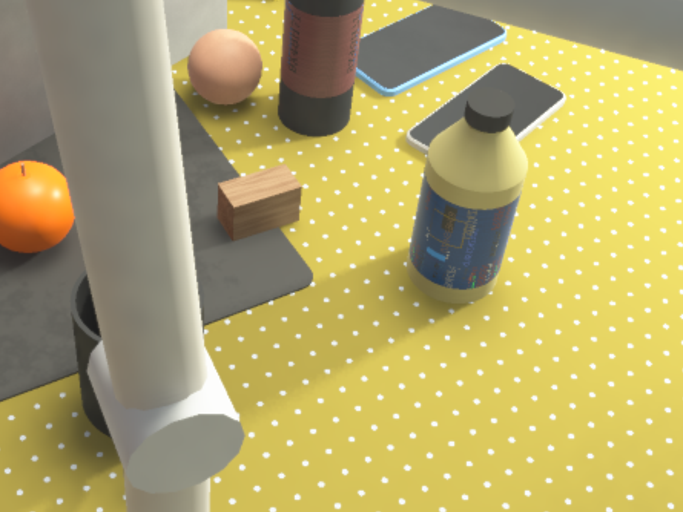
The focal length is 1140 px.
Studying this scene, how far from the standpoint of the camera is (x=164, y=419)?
455mm

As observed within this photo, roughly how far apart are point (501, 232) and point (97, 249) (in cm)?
42.5

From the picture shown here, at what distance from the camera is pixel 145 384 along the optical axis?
17.58 inches

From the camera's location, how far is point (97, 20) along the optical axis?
0.318 metres

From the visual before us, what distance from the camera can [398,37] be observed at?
101.7 cm

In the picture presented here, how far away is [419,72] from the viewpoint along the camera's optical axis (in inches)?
38.73

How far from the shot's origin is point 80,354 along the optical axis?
0.667 metres

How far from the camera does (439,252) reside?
2.565 feet

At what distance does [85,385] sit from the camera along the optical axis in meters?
0.685

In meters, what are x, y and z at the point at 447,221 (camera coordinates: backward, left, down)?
(-0.761, -0.070, -0.023)

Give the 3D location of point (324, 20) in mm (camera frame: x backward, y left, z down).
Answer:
(-845, 13, -174)
